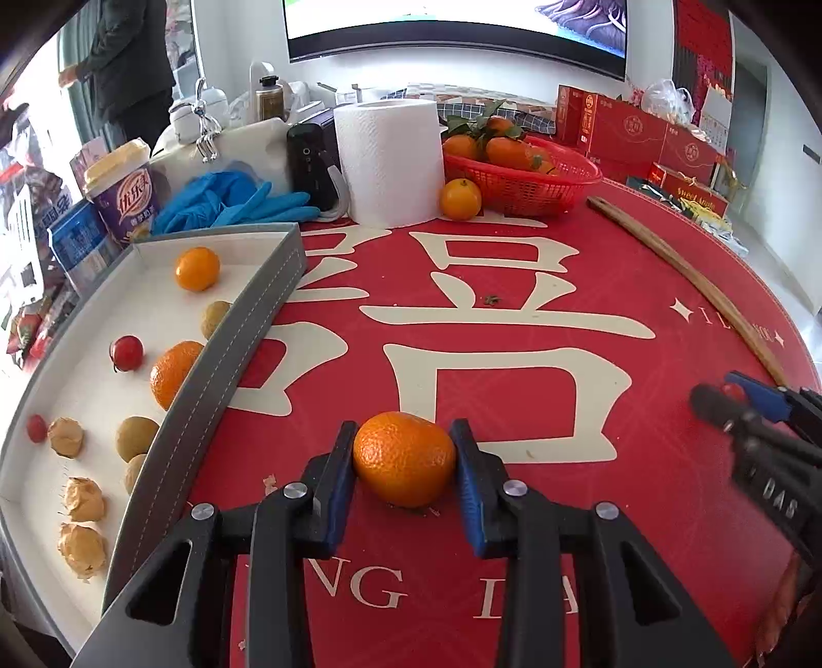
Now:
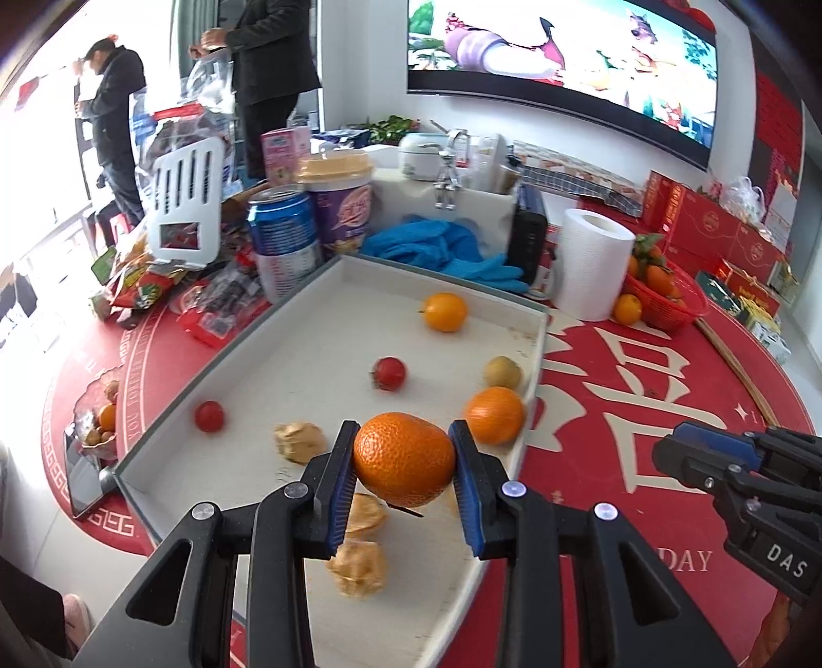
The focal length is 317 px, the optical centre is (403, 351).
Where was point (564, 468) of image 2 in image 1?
[289, 438]
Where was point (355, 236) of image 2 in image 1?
[141, 222]
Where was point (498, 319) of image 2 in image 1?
[258, 257]
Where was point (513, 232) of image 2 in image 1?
[289, 155]
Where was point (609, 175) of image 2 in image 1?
[514, 98]
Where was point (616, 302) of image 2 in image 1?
[440, 194]
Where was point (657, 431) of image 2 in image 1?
[493, 360]
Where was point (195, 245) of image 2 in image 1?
[35, 281]
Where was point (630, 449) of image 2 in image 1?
[428, 396]
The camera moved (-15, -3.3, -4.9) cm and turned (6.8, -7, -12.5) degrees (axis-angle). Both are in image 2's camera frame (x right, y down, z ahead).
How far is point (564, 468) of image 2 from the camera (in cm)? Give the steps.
In image 1: (289, 438)
Lens distortion: too large to triangulate
Estimated depth: about 18.0 cm
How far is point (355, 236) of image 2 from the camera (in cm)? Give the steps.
In image 1: (141, 222)
Lens distortion: too large to triangulate
Estimated depth: about 30.4 cm
